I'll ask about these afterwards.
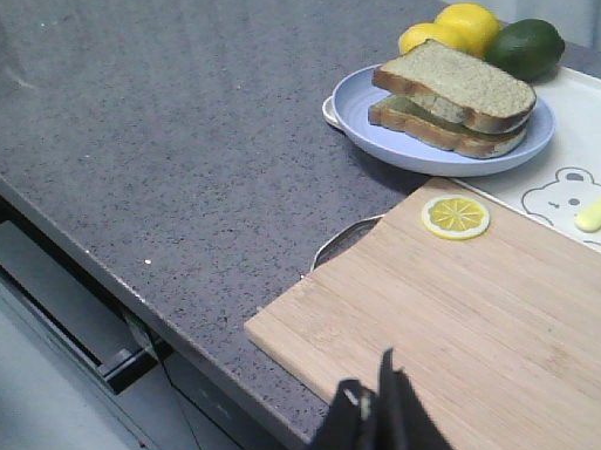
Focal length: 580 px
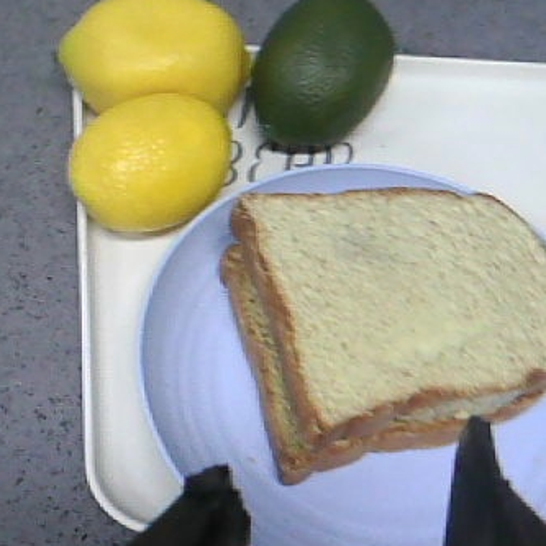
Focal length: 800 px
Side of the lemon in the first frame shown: right.
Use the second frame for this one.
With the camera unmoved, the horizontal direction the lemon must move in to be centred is right.
